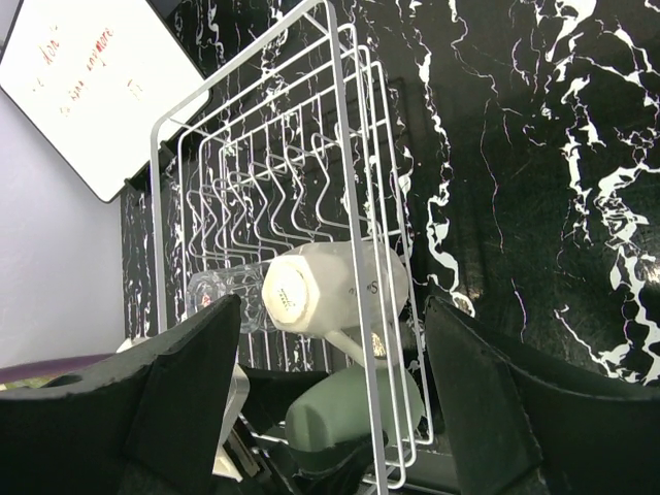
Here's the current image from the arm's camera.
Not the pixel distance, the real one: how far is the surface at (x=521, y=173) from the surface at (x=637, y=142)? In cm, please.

Roughly 7.7 centimeters.

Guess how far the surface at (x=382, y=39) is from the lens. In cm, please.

It's roughly 41.9 centimeters from the lens.

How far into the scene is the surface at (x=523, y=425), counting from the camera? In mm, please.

71 millimeters or so.

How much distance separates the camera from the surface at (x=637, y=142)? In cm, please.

It's 27.4 centimeters away.

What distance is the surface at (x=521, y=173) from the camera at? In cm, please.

32.4 centimeters, roughly.

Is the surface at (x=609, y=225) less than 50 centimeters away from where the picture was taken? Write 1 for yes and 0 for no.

1

